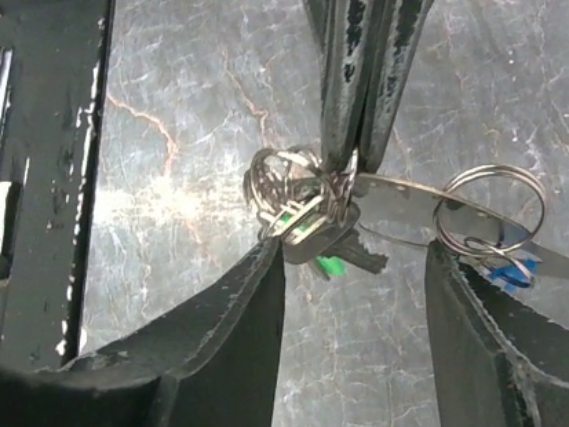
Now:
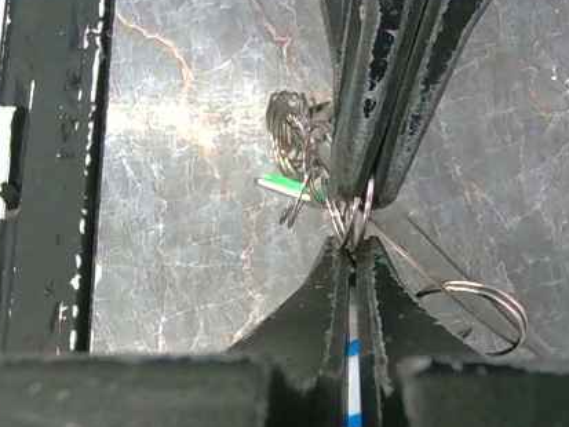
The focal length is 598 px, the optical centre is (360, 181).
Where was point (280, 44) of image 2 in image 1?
[258, 118]
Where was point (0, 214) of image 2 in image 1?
out of view
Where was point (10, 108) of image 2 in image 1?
[6, 183]
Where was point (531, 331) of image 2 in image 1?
hidden
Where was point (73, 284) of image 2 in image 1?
[59, 350]
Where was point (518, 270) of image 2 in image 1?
hidden
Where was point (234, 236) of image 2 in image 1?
hidden
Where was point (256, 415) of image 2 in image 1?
on the gripper
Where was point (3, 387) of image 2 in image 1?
on the gripper
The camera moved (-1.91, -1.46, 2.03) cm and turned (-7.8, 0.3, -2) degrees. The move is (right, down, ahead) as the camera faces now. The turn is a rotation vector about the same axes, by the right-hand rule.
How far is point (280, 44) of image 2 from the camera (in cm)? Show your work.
In image 1: (258, 118)
Lens distortion: small
With the camera's turn undone = (258, 118) rotated by (7.8, -0.3, 2) degrees = (256, 30)
Disparity in x = 256 - 280 = -24 px
Pixels from centre = 256 - 360 = -104 px
Depth = (focal length * move right - pixels from centre * move ahead) / disparity = (598 * (-1.91) - (-104) * 2.03) / (-24) = (-1142.18 - (-211.12)) / (-24) = -931.06 / (-24) = 38.8 cm
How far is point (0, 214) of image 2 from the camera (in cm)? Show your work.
In image 1: out of view, so can't triangulate
Estimated depth ≈ 35.6 cm
